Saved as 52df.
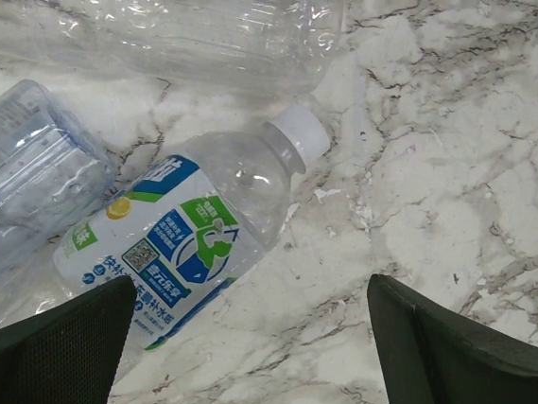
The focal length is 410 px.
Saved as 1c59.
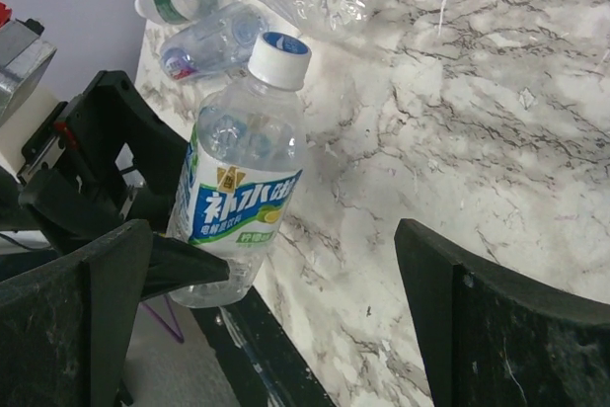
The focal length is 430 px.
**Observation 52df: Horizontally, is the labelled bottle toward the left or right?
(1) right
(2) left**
(2) left

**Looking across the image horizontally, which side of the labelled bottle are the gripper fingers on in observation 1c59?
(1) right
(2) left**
(1) right

